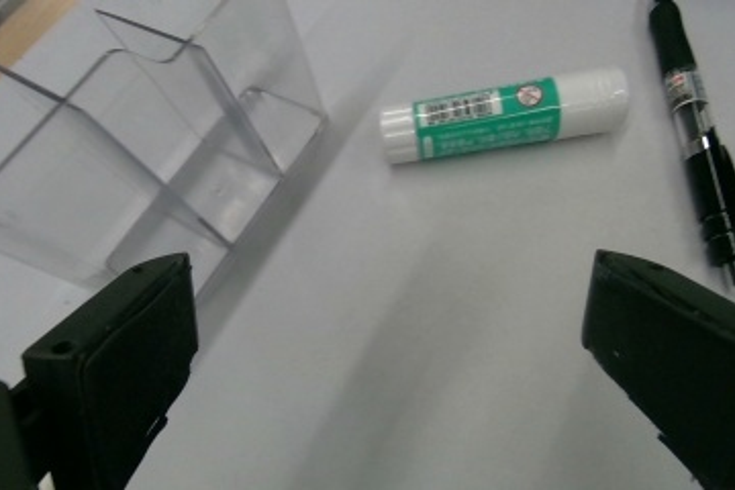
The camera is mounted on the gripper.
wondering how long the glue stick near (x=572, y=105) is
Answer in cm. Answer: It's about 9cm long.
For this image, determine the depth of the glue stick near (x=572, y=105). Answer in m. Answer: Depth: 0.17m.
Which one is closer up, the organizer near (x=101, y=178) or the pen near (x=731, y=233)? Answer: Going with the organizer.
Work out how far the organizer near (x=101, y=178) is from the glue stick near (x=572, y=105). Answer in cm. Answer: Just about 17cm.
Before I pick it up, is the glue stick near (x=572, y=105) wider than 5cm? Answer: no
